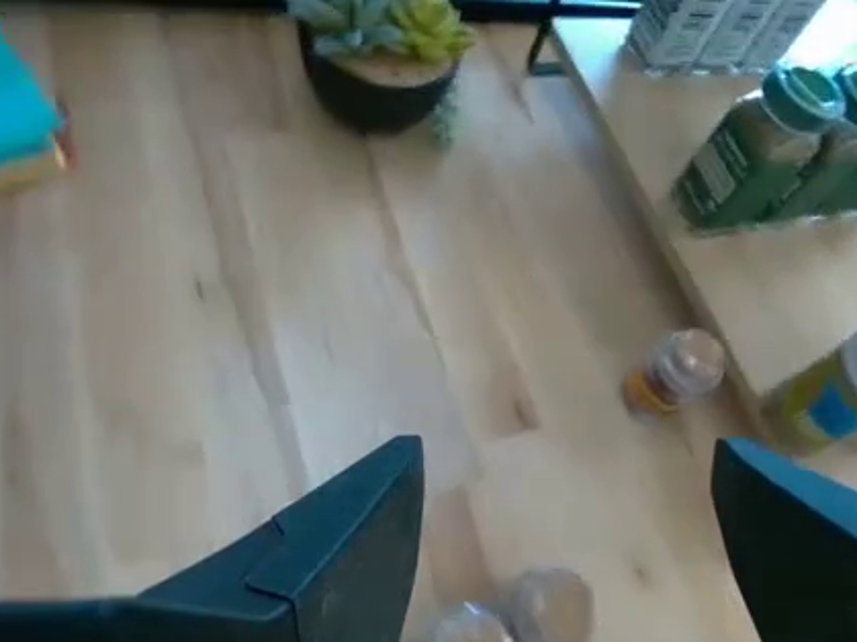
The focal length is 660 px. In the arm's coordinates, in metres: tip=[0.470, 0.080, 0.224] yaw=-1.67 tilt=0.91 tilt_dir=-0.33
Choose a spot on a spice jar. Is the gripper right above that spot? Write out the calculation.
Spice jar: at (763, 144)
Spot straight below the gripper: (390, 630)
Offset right in the picture ≈ 0.167 m
Offset up in the picture ≈ 0.239 m
Picture right, in the arm's axes = (cos(yaw), sin(yaw)) = (cos(-1.67), sin(-1.67)) = (-0.099, -0.995)
Picture up, in the arm's axes = (-sin(yaw), cos(yaw)) = (0.995, -0.099)
Move = offset right × picture right + offset up × picture up = 0.167 × (-0.099, -0.995) + 0.239 × (0.995, -0.099) = (0.221, -0.190) m
Goal = tip + move = (0.470, 0.080) + (0.221, -0.190) = (0.691, -0.110) m
Length of the move = √(0.221² + (-0.190)²) = 0.291 m
Lined up (within 0.02 m)? 0.291 ≥ 0.02, so no
